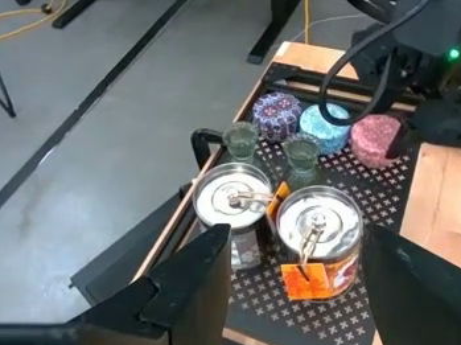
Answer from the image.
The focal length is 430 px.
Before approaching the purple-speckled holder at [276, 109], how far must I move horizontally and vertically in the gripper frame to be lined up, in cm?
Right by 1.4 cm, down by 6.0 cm.
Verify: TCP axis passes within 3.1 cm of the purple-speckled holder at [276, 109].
No.
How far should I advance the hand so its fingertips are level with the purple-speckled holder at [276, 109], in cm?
44.3 cm.
